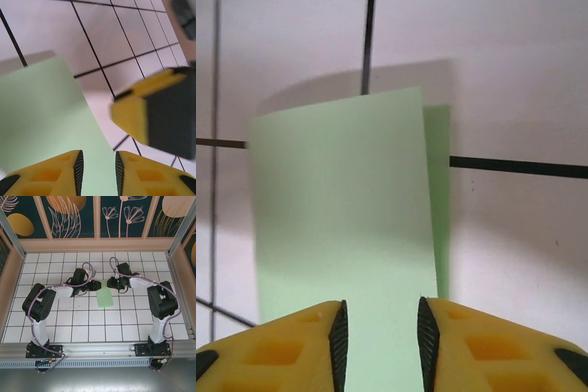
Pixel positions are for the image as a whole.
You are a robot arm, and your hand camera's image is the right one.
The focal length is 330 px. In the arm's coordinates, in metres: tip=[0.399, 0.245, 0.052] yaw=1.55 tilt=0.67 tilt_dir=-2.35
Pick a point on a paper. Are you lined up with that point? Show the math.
Paper: pixel (344, 208)
Where the gripper would land, going straight down: (434, 281)
Error right in the image ≈ -0.041 m
Error up in the image ≈ 0.028 m
Image right, in the arm's axes = (cos(yaw), sin(yaw)) = (cos(1.55), sin(1.55)) = (0.021, 1.000)
Image up, in the arm's axes = (-sin(yaw), cos(yaw)) = (-1.000, 0.021)
Move = error right · image right + error up · image up = -0.041 · (0.021, 1.000) + 0.028 · (-1.000, 0.021) = (-0.029, -0.040) m
Goal = tip + move = (0.399, 0.245) + (-0.029, -0.040) = (0.370, 0.205) m
Distance to move = √((-0.029)² + (-0.040)²) = 0.049 m
Lined up (within 0.02 m)? 0.049 ≥ 0.02, so no
